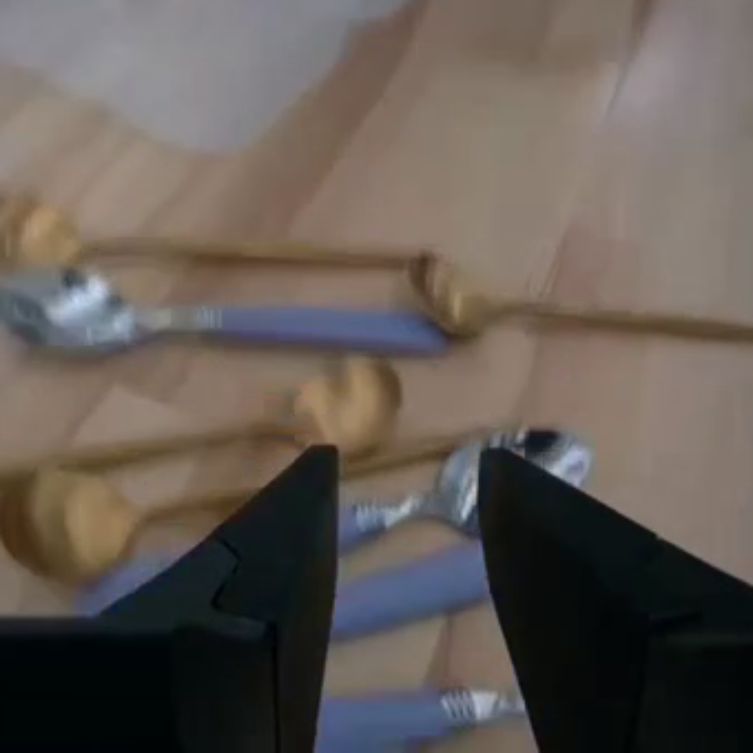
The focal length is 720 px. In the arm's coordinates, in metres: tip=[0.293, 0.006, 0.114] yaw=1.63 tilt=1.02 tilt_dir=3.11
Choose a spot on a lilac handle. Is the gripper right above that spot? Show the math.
Lilac handle: pixel (359, 331)
Going straight down, the gripper lands at: (324, 691)
Offset right in the image ~ 0.008 m
Offset up in the image ~ 0.126 m
Image right, in the arm's axes = (cos(yaw), sin(yaw)) = (cos(1.63), sin(1.63)) = (-0.059, 0.998)
Image up, in the arm's axes = (-sin(yaw), cos(yaw)) = (-0.998, -0.059)
Move = offset right * image right + offset up * image up = 0.008 * (-0.059, 0.998) + 0.126 * (-0.998, -0.059) = (-0.126, 0.001) m
Target = tip + move = (0.293, 0.006) + (-0.126, 0.001) = (0.167, 0.007) m
Distance to move = sqrt((-0.126)**2 + 0.001**2) = 0.126 m
Lined up (within 0.02 m)? 0.126 >= 0.02, so no
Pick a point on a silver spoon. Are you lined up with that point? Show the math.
Silver spoon: pixel (60, 306)
Going straight down, the gripper lands at: (324, 691)
Offset right in the image ~ -0.098 m
Offset up in the image ~ 0.115 m
Image right, in the arm's axes = (cos(yaw), sin(yaw)) = (cos(1.63), sin(1.63)) = (-0.059, 0.998)
Image up, in the arm's axes = (-sin(yaw), cos(yaw)) = (-0.998, -0.059)
Move = offset right * image right + offset up * image up = -0.098 * (-0.059, 0.998) + 0.115 * (-0.998, -0.059) = (-0.109, -0.105) m
Target = tip + move = (0.293, 0.006) + (-0.109, -0.105) = (0.184, -0.099) m
Distance to move = sqrt((-0.109)**2 + (-0.105)**2) = 0.151 m
Lined up (within 0.02 m)? 0.151 >= 0.02, so no
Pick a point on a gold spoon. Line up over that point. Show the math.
Gold spoon: pixel (339, 408)
Going straight down, the gripper lands at: (324, 691)
Offset right in the image ~ 0.001 m
Offset up in the image ~ 0.087 m
Image right, in the arm's axes = (cos(yaw), sin(yaw)) = (cos(1.63), sin(1.63)) = (-0.059, 0.998)
Image up, in the arm's axes = (-sin(yaw), cos(yaw)) = (-0.998, -0.059)
Move = offset right * image right + offset up * image up = 0.001 * (-0.059, 0.998) + 0.087 * (-0.998, -0.059) = (-0.087, -0.004) m
Target = tip + move = (0.293, 0.006) + (-0.087, -0.004) = (0.206, 0.002) m
Distance to move = sqrt((-0.087)**2 + (-0.004)**2) = 0.087 m
Lined up already (within 0.02 m)? 0.087 >= 0.02, so no
